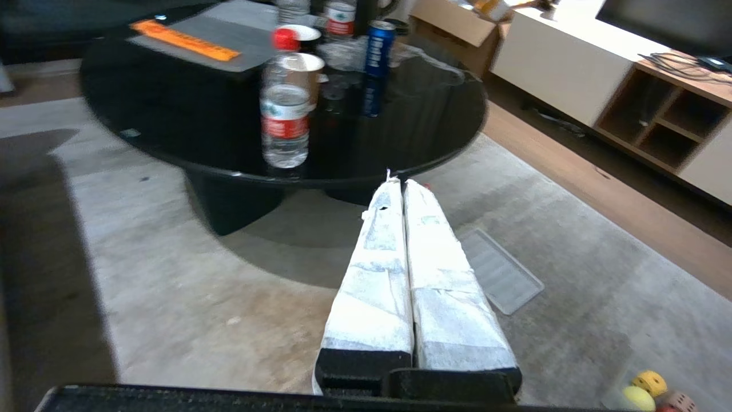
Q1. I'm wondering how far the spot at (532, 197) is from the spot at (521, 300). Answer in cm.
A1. 49.7 cm

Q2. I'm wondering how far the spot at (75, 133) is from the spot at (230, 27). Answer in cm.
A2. 70.9 cm

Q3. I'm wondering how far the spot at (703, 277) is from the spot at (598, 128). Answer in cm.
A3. 71.2 cm

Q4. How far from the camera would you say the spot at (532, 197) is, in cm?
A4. 137.6 cm

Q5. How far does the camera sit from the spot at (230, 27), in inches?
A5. 39.4 in

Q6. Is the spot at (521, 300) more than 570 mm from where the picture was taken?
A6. yes

